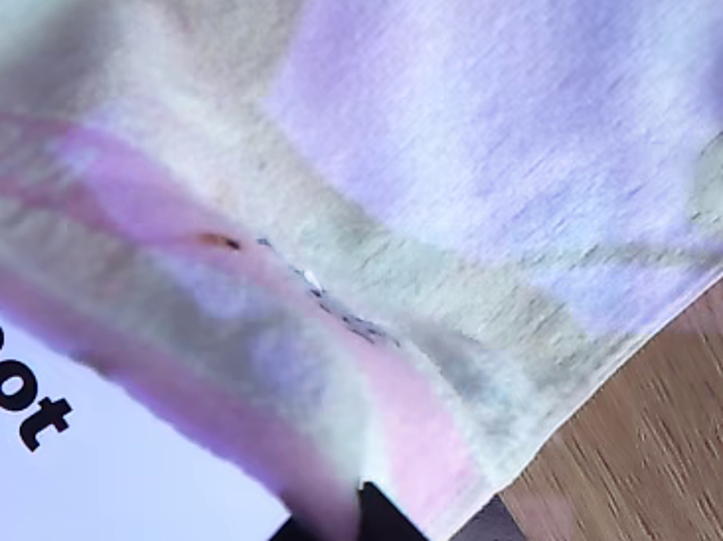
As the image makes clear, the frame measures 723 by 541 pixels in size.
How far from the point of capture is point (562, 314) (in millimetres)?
214

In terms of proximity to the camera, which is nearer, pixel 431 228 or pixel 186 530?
pixel 431 228

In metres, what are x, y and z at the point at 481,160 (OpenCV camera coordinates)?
(0.028, -0.025, 0.211)

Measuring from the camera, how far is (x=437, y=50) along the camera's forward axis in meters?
0.21

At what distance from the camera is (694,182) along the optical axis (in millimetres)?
204

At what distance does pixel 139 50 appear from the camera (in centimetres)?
20.6

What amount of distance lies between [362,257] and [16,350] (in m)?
0.10

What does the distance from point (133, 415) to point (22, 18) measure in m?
0.11

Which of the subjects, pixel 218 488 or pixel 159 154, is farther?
pixel 218 488

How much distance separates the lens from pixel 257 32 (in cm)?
21.2

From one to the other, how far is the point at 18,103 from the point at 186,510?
11.8 cm

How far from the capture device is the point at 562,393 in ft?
0.72

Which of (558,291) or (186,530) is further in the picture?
(186,530)

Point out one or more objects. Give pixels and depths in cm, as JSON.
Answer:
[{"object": "white board", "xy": [46, 536], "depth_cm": 25.8}]

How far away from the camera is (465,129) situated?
21.0 centimetres

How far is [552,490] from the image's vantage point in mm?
234

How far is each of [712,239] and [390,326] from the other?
7.6 cm

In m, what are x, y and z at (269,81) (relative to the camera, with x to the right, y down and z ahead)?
(-0.022, -0.044, 0.213)
